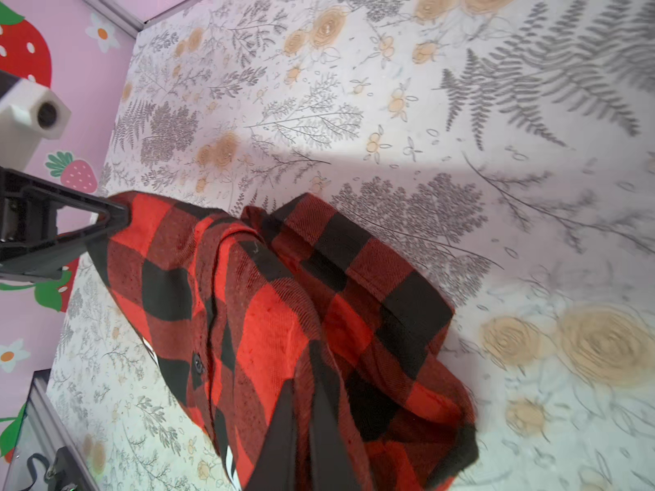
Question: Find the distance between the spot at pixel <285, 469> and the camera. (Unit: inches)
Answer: 2.4 inches

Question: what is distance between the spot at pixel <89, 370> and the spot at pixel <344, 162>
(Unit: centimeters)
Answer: 52.0 centimeters

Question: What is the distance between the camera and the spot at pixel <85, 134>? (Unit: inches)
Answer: 21.0 inches

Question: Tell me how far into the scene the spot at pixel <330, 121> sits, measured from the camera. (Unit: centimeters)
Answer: 26.8 centimeters

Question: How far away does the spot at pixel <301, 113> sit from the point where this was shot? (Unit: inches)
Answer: 11.3 inches

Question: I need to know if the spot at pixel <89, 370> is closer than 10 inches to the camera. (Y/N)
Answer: N

